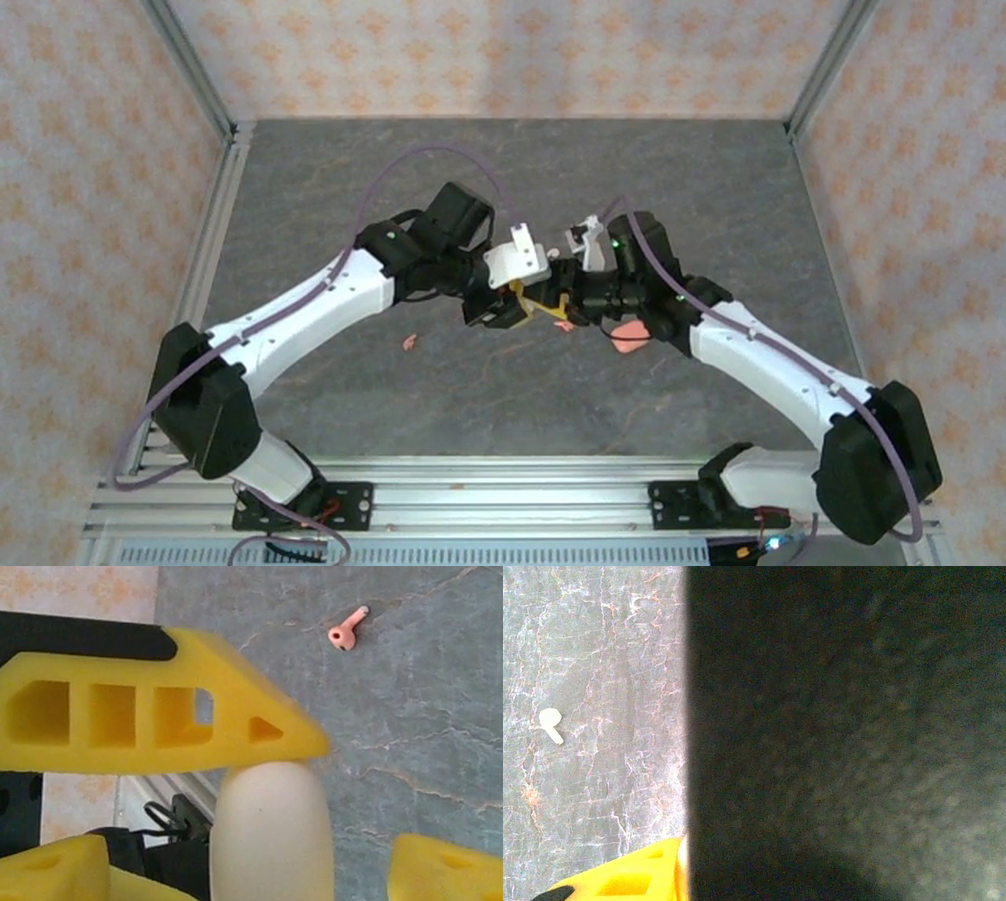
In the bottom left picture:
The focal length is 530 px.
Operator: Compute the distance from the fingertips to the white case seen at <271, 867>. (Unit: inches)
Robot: About 0.3 inches
